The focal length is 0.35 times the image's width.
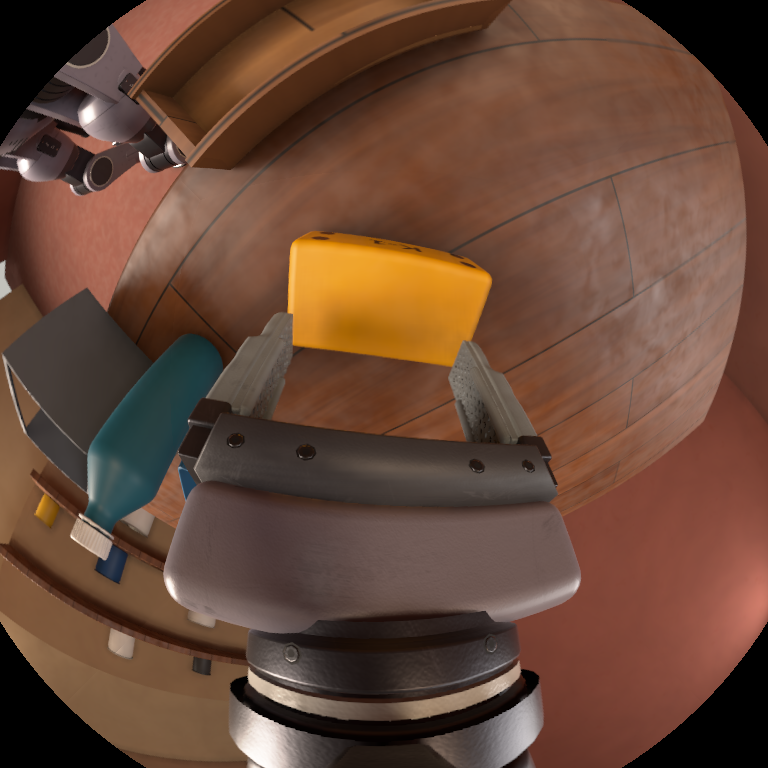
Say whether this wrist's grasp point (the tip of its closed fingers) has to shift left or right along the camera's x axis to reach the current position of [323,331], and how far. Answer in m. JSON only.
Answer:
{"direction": "left", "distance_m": 0.033}

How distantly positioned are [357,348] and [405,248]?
69mm

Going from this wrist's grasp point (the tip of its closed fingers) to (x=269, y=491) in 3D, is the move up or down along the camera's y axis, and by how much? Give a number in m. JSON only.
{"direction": "down", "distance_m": 0.044}

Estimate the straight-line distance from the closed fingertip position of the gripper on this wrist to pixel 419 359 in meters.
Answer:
0.038

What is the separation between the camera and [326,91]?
0.100 m

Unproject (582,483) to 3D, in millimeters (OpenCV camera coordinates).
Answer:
(407, 204, 429)

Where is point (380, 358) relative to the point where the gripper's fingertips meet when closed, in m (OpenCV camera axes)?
(0.001, -0.001, 0.083)

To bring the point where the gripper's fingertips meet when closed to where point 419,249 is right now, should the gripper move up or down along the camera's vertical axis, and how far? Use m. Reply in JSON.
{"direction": "up", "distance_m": 0.064}

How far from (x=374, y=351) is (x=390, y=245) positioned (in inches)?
2.65

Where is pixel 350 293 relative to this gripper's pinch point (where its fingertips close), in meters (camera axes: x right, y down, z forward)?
(-0.015, -0.030, -0.005)

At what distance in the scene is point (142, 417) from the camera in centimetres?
12.9

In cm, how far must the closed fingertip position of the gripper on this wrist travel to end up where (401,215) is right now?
9.6

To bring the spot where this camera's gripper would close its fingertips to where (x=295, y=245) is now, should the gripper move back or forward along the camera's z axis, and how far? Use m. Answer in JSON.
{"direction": "back", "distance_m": 0.023}

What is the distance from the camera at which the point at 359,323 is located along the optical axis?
6.28 inches

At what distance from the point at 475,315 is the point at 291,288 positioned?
0.365 ft

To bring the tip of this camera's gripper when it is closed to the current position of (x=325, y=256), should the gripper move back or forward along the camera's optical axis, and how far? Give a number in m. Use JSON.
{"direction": "back", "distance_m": 0.019}

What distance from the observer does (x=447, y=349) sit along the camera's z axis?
0.566ft

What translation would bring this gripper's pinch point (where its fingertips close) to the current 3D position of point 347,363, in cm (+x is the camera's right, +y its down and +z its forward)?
(-2.8, 0.3, 8.5)

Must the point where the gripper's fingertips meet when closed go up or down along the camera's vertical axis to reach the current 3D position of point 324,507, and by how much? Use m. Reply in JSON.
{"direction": "down", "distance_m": 0.046}

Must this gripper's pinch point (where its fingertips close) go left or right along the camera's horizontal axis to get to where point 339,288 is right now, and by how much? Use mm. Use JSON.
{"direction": "left", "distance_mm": 21}
